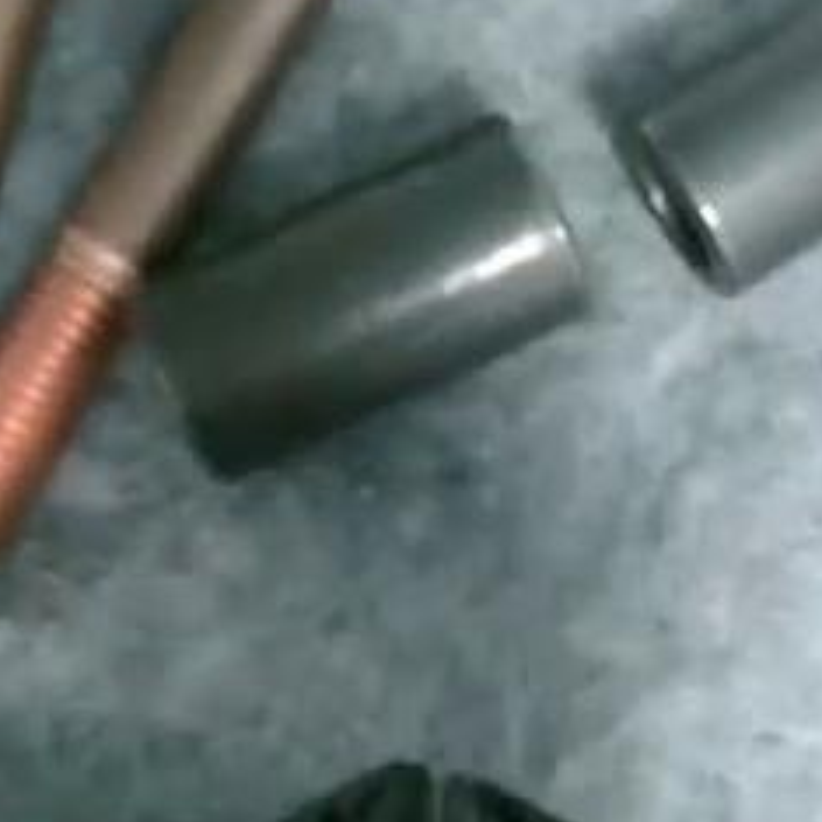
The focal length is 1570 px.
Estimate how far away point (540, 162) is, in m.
0.134
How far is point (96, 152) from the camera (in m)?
0.135
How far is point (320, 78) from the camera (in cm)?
13.5
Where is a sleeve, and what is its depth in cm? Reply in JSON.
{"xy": [372, 292], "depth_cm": 12.1}
